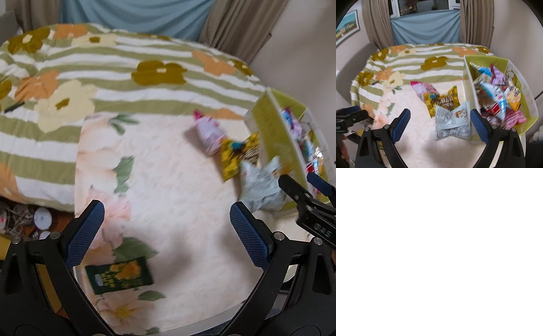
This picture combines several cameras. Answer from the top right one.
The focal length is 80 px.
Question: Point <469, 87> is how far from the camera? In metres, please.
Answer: 0.212

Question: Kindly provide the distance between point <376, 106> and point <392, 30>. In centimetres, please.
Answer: 128.5

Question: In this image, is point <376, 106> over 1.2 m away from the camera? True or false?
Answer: False.

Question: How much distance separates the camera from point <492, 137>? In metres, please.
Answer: 0.052

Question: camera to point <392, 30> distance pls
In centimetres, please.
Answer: 94.8

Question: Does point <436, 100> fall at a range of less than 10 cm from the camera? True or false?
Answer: False.

